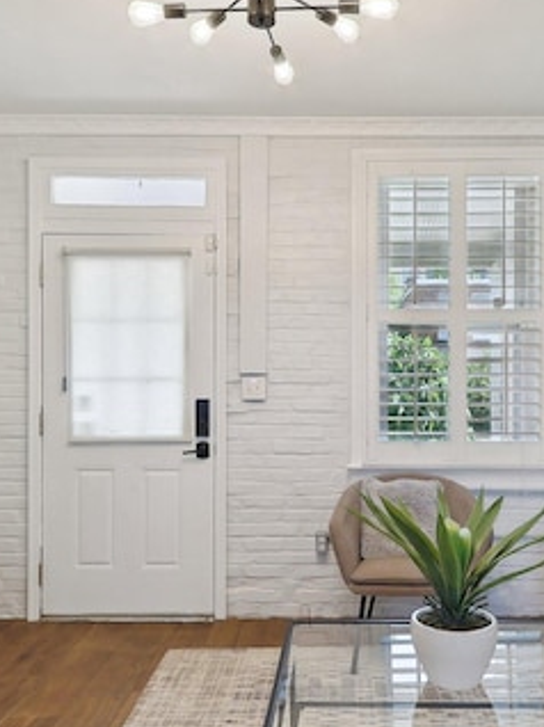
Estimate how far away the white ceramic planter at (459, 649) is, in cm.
203.3
